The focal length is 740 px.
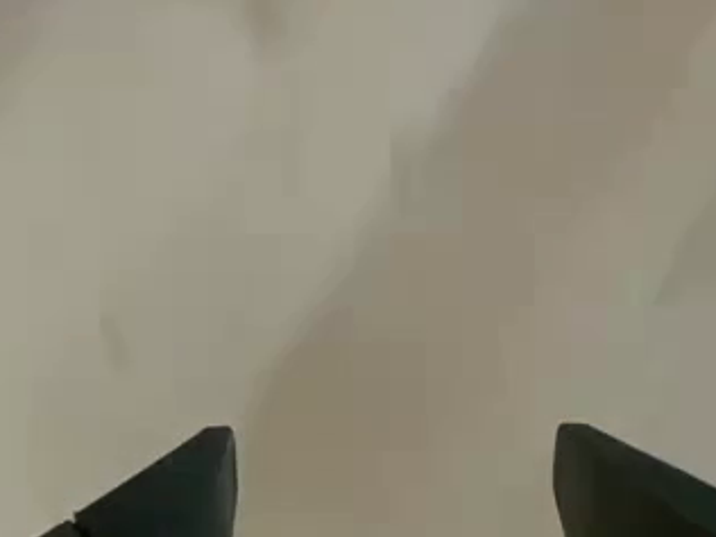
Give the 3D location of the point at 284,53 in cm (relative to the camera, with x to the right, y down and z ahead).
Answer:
(-1.9, -5.5, 19.2)

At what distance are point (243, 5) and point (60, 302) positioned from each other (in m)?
0.088

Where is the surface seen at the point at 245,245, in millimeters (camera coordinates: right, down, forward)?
(-29, -6, 187)

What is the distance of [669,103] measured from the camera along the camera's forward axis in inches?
8.33

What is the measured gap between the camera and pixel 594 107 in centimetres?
20.7

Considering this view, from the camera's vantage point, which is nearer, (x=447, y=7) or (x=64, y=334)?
(x=64, y=334)

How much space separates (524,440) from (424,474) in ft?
0.096

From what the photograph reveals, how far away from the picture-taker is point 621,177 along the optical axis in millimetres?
208

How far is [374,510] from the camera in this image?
19.1 centimetres

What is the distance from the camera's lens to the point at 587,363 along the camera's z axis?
204 mm

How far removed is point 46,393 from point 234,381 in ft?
0.152

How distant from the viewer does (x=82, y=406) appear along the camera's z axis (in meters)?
0.178

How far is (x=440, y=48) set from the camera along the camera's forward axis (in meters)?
0.200

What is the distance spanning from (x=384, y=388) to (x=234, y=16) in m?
0.103

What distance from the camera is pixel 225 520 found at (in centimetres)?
9.3

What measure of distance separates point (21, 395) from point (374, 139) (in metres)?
0.110

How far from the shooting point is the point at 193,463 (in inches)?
3.47

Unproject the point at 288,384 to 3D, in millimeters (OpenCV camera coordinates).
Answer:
(-18, 30, 188)

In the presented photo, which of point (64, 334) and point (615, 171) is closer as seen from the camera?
point (64, 334)

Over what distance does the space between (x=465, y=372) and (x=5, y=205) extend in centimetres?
12.5
